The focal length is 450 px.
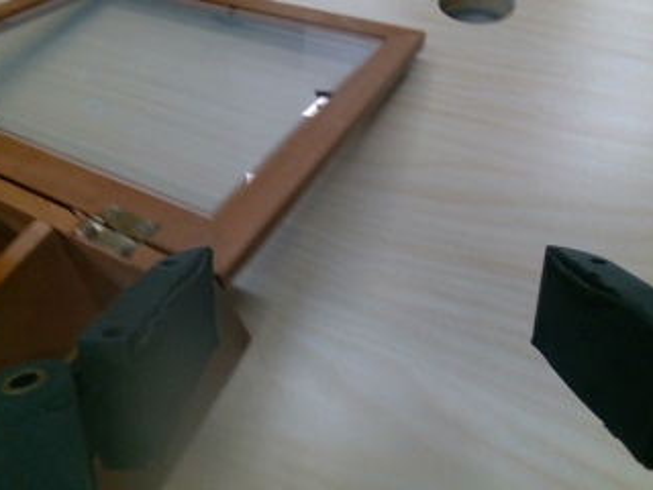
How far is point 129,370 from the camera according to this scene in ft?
0.216

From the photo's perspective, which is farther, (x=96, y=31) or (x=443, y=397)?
(x=96, y=31)

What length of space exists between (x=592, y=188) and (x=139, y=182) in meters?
0.220

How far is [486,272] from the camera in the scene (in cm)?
18.3

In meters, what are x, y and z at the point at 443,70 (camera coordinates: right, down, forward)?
(0.068, -0.101, 0.255)

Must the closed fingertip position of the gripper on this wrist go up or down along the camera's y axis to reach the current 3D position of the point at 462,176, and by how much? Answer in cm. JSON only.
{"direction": "up", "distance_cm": 3.9}

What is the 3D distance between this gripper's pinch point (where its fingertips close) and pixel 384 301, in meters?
0.071

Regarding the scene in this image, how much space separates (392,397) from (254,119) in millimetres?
164

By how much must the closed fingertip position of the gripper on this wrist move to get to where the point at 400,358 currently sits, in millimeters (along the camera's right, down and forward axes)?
(16, 36, 55)

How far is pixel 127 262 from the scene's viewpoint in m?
0.143

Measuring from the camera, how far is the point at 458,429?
152mm

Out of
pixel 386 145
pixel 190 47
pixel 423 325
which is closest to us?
pixel 423 325

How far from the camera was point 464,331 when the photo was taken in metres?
0.170

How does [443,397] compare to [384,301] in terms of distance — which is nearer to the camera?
[443,397]

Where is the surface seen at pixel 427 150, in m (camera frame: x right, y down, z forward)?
(0.051, -0.048, 0.223)

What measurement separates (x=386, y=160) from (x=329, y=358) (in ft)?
0.342

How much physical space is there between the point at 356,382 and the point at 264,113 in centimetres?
15.7

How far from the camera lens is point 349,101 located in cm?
21.1

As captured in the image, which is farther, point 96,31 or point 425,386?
point 96,31

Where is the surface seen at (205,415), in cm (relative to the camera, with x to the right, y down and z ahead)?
(-4.4, 6.2, 16.2)

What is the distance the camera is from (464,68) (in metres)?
0.254

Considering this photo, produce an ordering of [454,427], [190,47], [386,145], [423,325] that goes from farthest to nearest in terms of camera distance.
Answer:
[190,47] > [386,145] > [423,325] > [454,427]

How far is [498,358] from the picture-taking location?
0.164 meters

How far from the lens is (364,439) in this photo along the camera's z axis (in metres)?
0.153

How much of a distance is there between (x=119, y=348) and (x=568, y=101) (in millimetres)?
249

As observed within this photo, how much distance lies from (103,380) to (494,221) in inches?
6.77

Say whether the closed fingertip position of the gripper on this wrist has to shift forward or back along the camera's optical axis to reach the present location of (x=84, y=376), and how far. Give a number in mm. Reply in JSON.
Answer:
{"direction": "back", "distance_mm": 47}
